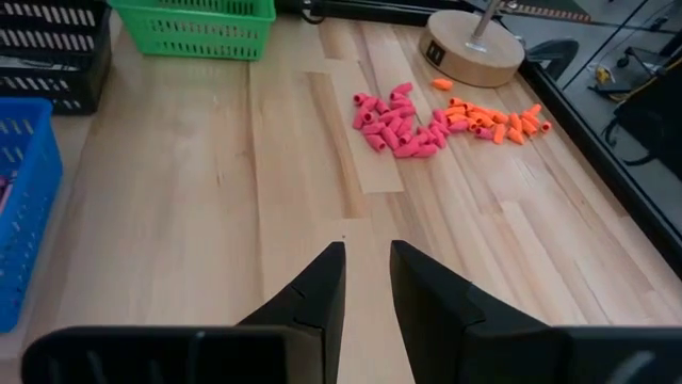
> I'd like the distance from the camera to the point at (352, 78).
Approx. 0.414 m.
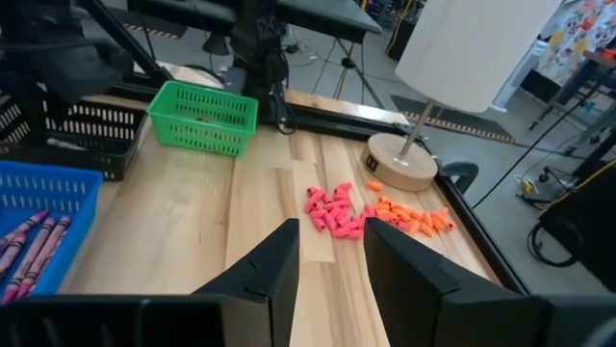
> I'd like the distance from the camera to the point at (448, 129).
Approx. 3.069 m.
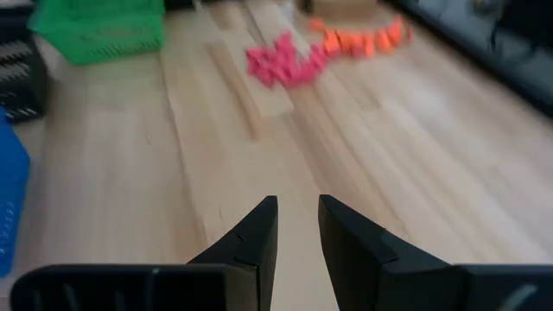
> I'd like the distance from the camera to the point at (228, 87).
Approx. 0.349 m.
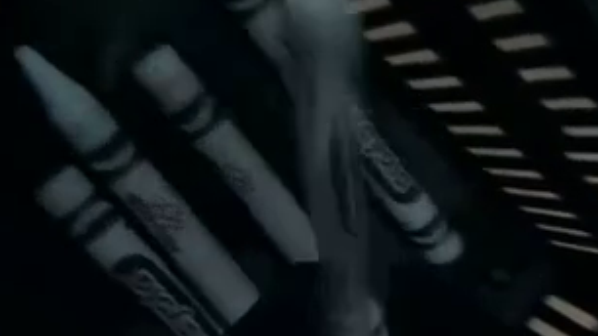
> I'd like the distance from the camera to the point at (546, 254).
Approx. 0.145 m.
